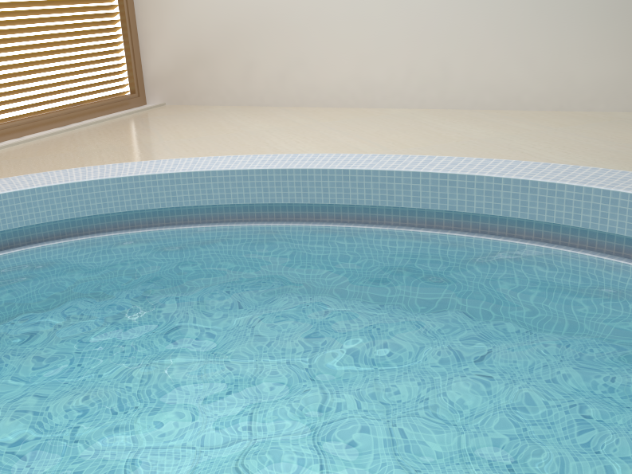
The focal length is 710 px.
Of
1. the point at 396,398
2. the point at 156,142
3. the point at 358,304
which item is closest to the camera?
the point at 396,398

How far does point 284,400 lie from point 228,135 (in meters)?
3.38

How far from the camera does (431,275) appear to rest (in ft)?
10.5

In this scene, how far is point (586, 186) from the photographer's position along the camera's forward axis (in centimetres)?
326

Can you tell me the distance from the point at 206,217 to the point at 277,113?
2296 mm

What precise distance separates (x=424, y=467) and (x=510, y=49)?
4390 millimetres

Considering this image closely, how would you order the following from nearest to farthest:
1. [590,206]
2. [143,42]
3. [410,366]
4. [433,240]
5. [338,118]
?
[410,366]
[590,206]
[433,240]
[338,118]
[143,42]

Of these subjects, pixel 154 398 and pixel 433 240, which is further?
pixel 433 240

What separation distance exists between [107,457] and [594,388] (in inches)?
59.8

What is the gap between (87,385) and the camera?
2.43 meters

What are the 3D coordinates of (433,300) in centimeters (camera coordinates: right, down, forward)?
(49, 27, 295)

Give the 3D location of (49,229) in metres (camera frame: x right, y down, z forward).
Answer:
(-1.50, -0.04, 3.96)

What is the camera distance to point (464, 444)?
2020 mm

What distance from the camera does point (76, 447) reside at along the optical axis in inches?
82.2

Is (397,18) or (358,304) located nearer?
(358,304)

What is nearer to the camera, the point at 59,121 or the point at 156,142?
the point at 156,142

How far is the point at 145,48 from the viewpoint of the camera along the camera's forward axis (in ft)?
22.8

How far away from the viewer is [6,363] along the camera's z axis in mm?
2604

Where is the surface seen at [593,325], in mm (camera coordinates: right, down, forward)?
(1042, 333, 2674)

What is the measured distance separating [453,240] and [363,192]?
55 cm

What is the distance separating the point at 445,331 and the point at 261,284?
0.91m

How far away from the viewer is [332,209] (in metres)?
4.02

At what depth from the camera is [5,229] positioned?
374 centimetres
